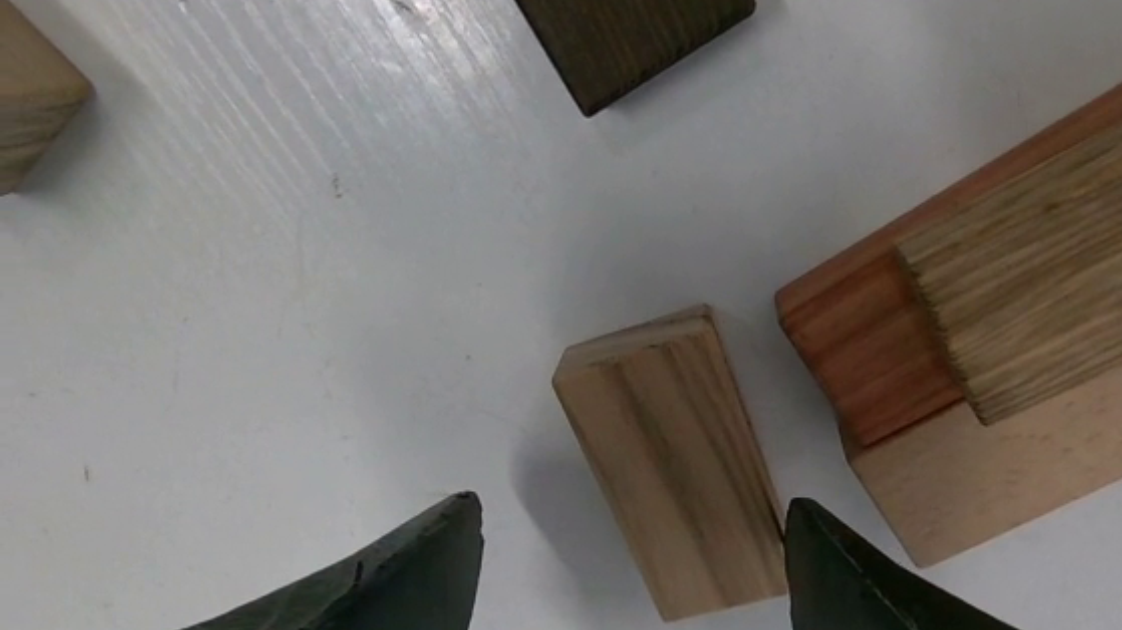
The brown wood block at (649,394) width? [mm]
29 millimeters
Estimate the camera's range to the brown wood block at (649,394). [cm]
13.5 centimeters
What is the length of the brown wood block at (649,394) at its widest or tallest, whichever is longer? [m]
0.057 meters
